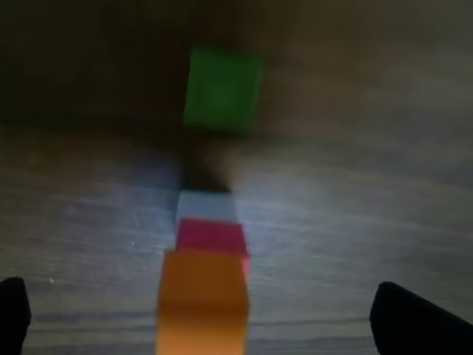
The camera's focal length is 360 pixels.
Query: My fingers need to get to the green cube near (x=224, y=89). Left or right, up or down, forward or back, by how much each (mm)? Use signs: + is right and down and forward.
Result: [6, -43, 60]
